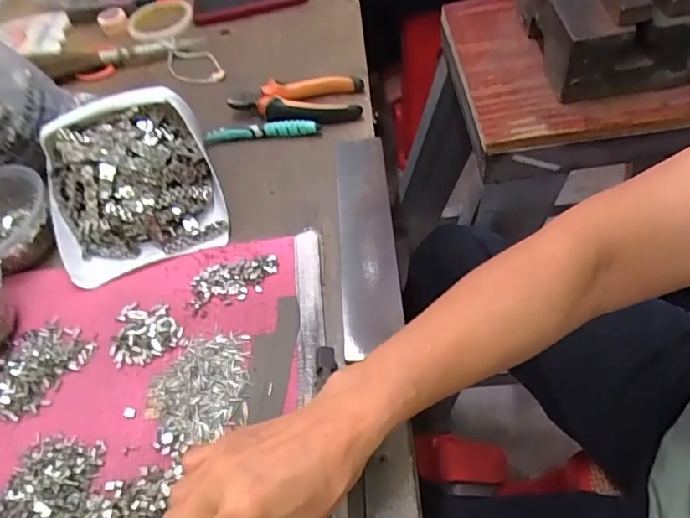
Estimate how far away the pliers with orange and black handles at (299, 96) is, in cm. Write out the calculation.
Endpoints: (228, 105), (360, 105)
Real size: about 14.9 cm
Apparent size = 360 - 228 = 132 px
Focal length: about 520 px
Distance from the camera = focal length * real size / apparent size = 520 * 14.9 / 132 = 58.7 cm
